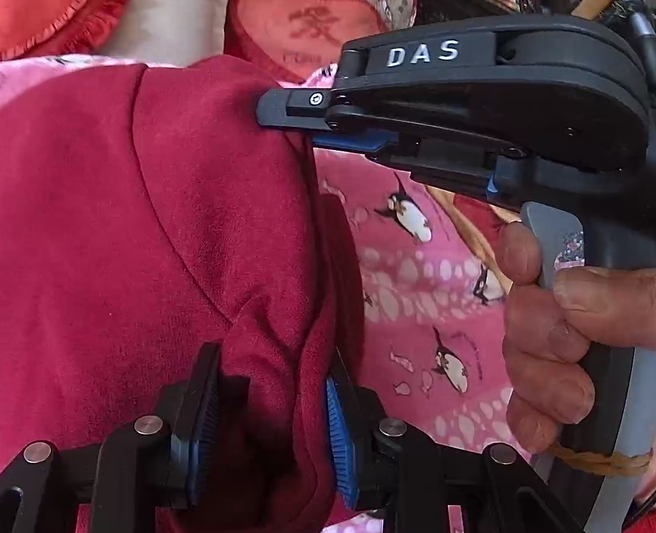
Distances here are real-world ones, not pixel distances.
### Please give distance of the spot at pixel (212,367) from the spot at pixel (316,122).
91 mm

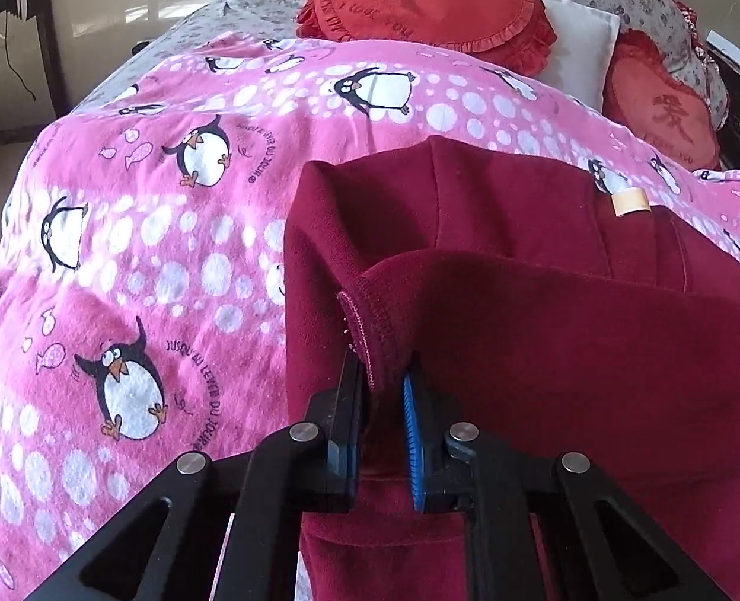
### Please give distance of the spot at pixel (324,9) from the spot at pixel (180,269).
537 mm

